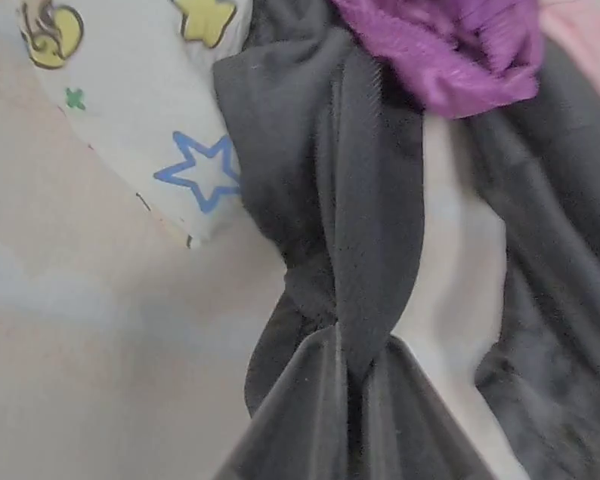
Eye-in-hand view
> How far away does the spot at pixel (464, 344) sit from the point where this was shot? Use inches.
~7.9 in
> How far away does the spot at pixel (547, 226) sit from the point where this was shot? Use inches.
~5.9 in
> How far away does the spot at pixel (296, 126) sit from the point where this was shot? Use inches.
~4.4 in
